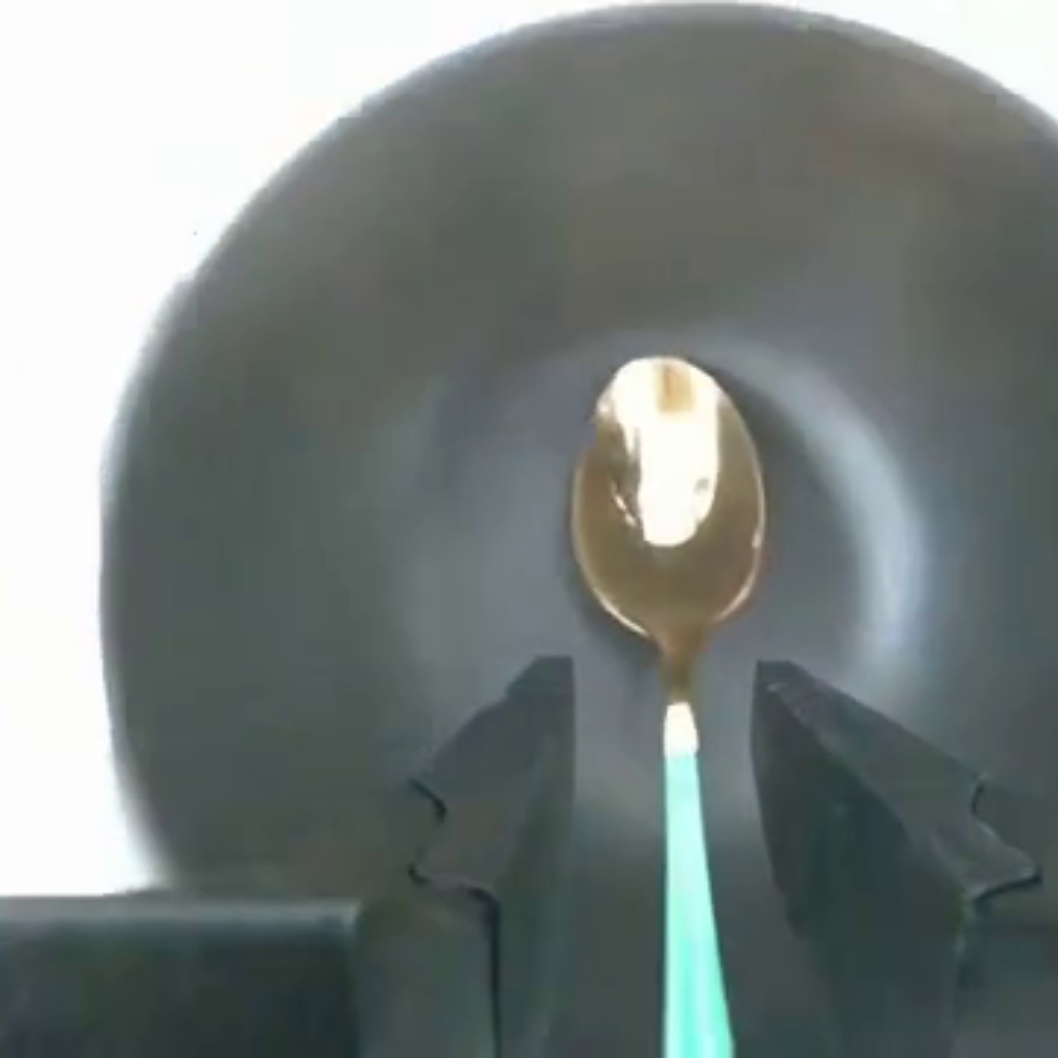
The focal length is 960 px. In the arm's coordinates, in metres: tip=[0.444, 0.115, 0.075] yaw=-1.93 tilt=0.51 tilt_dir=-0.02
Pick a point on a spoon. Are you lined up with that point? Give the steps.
Spoon: at (700, 574)
Where the gripper would land: (697, 679)
Offset right in the image ~ 0.002 m
Offset up in the image ~ 0.017 m
Image right, in the arm's axes = (cos(yaw), sin(yaw)) = (cos(-1.93), sin(-1.93)) = (-0.352, -0.936)
Image up, in the arm's axes = (-sin(yaw), cos(yaw)) = (0.936, -0.352)
Move = offset right * image right + offset up * image up = 0.002 * (-0.352, -0.936) + 0.017 * (0.936, -0.352) = (0.015, -0.008) m
Goal = tip + move = (0.444, 0.115) + (0.015, -0.008) = (0.459, 0.107) m
Distance to move = sqrt(0.015**2 + (-0.008)**2) = 0.017 m
Lined up (within 0.02 m)? 0.017 < 0.02, so yes
